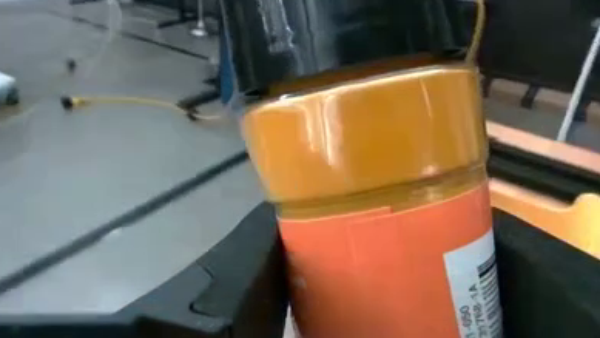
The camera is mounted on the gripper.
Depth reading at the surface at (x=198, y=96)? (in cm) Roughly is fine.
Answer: about 298 centimetres
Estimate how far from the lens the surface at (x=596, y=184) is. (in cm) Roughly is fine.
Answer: about 63 centimetres
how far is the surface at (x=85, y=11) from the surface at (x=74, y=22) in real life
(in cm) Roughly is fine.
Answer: about 30 centimetres
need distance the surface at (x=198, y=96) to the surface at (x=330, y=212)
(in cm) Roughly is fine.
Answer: about 300 centimetres
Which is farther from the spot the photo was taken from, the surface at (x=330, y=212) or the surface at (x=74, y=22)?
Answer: the surface at (x=74, y=22)
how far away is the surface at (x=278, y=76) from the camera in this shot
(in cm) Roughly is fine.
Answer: about 8 centimetres
